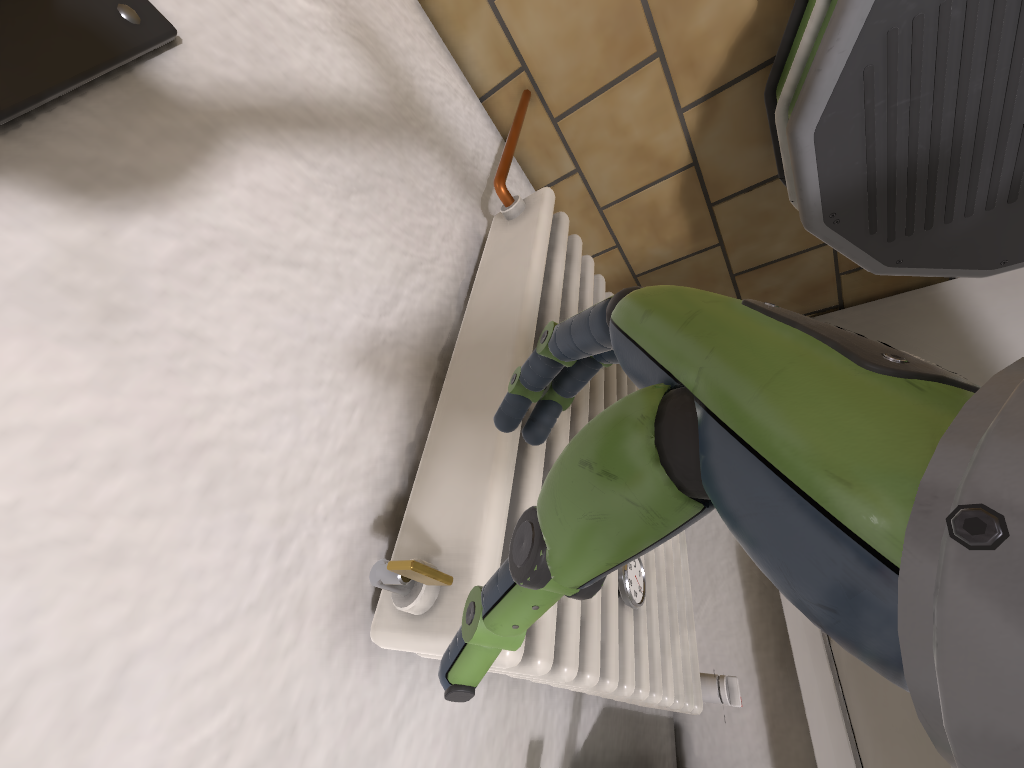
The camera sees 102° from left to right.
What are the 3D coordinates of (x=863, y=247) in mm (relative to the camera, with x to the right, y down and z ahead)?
(568, -220, 675)

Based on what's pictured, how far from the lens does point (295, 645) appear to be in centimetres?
31.3

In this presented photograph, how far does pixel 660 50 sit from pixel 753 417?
90.2 centimetres

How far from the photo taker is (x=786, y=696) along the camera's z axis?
79.3cm

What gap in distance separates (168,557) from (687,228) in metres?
1.050

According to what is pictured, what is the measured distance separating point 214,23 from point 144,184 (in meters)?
0.201

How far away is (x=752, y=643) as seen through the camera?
2.836 ft

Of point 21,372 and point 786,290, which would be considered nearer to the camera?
point 21,372

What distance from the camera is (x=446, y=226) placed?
0.616 meters

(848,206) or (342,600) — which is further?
(848,206)

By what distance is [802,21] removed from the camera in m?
0.589

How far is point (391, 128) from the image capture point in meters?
0.564

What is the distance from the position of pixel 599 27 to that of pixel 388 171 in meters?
0.479

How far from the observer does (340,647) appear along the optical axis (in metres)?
0.340

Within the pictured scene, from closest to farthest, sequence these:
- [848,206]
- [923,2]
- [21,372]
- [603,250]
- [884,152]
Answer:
[21,372] → [923,2] → [884,152] → [848,206] → [603,250]

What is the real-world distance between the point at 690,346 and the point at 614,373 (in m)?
0.583

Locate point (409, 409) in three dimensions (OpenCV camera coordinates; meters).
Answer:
(-0.115, 0.028, 0.467)

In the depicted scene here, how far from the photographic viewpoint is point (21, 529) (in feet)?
0.719

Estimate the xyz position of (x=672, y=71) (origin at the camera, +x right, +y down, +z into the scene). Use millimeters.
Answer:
(284, -552, 738)

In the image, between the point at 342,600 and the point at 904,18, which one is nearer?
the point at 342,600

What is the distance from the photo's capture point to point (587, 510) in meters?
0.089

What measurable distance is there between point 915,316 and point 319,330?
1.255 meters

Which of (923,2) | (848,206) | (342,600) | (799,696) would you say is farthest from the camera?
(799,696)
